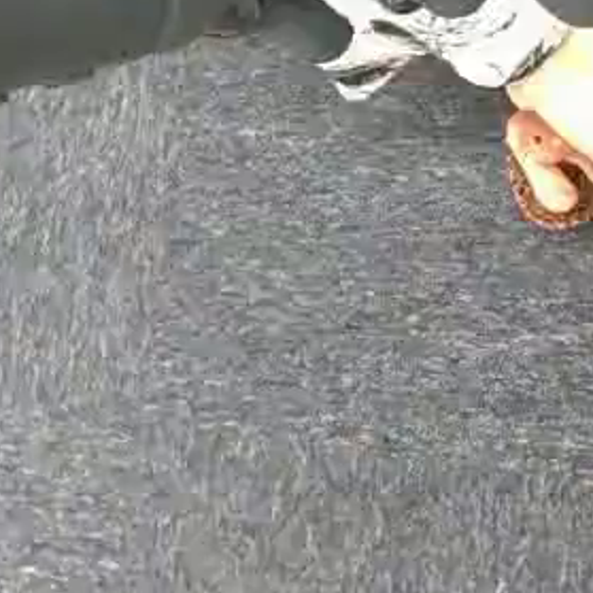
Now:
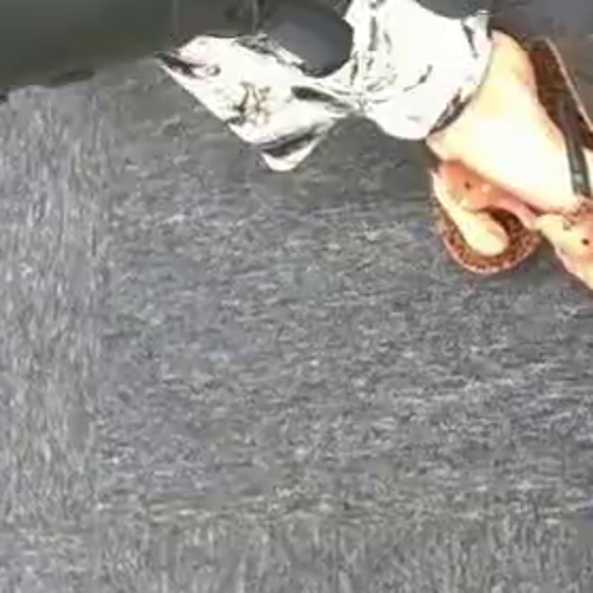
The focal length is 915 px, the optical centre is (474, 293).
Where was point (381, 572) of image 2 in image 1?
[414, 508]
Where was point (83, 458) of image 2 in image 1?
[138, 357]
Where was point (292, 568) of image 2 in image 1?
[327, 492]
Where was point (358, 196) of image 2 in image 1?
[431, 130]
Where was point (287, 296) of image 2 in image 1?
[350, 223]
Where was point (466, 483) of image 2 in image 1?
[507, 433]
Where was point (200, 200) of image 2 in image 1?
[273, 116]
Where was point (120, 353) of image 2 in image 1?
[181, 260]
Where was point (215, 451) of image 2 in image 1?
[264, 368]
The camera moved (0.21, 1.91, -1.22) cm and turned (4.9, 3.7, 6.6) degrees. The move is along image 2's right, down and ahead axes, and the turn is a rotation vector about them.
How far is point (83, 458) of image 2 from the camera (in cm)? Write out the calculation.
In image 1: (138, 357)
Lens distortion: small
With the camera's turn undone = (138, 357) rotated by (-4.9, -3.7, -6.6) degrees = (80, 482)
Parallax in y = 482 - 458 = 24 px
Pixels from centre = 482 - 293 = 189 px
Depth = (focal length · move down - pixels from centre · move ahead) / parallax = (915 · 1.91 - 189 · (-1.22)) / 24 = (1747.65 - (-230.58)) / 24 = 1978.23 / 24 = 82.4 cm
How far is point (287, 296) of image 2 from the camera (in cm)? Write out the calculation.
In image 1: (350, 223)
Lens distortion: small
With the camera's turn undone = (350, 223) rotated by (-4.9, -3.7, -6.6) degrees = (287, 319)
Parallax in y = 319 - 296 = 23 px
Pixels from centre = 319 - 293 = 26 px
Depth = (focal length · move down - pixels from centre · move ahead) / parallax = (915 · 1.91 - 26 · (-1.22)) / 23 = (1747.65 - (-31.72)) / 23 = 1779.37 / 23 = 77.4 cm
